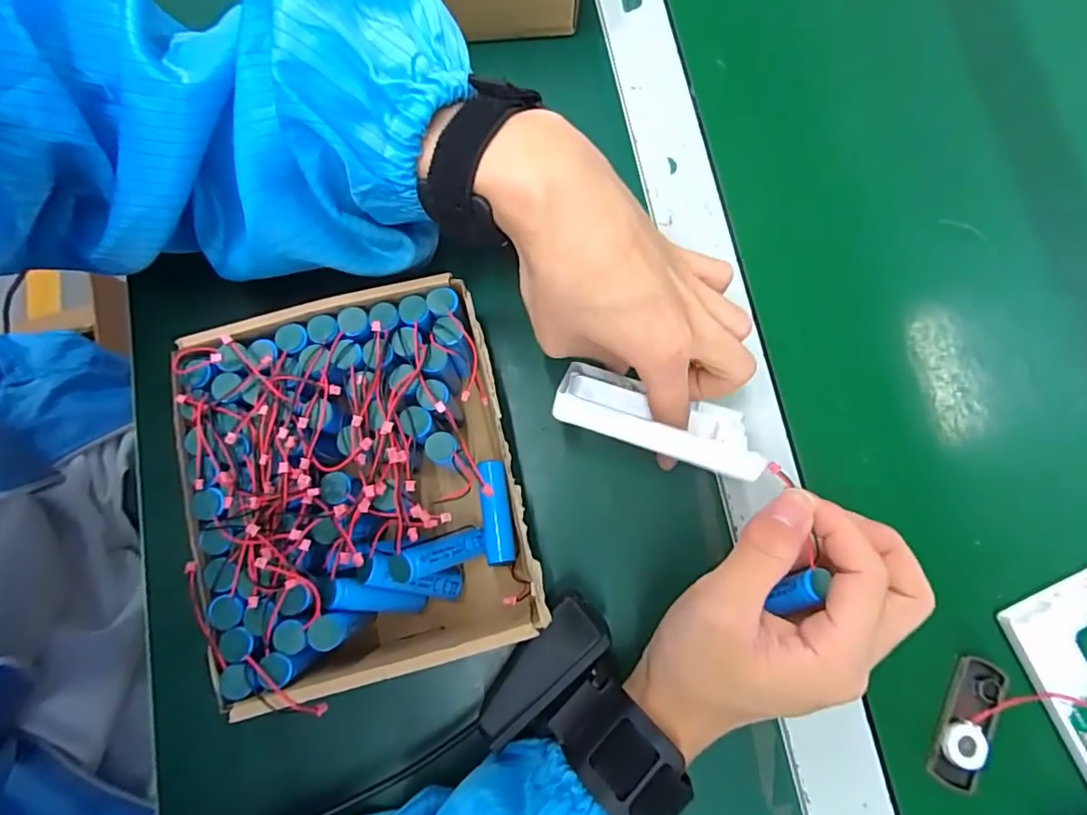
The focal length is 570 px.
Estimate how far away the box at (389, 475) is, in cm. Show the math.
Edges: (299, 306), (389, 680)
Physical size ≈ 18.4 cm
Apparent size = √((389 − 299)² + (680 − 306)²) = 385 px
Distance from the camera = focal length × physical size ÷ apparent size = 570 × 18.4 ÷ 385 = 27.2 cm
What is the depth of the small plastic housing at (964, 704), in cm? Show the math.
Edges: (987, 661), (947, 787)
Physical size ≈ 6.5 cm
Apparent size = √((987 − 947)² + (787 − 661)²) = 132 px
Distance from the camera = focal length × physical size ÷ apparent size = 570 × 6.5 ÷ 132 = 28.1 cm
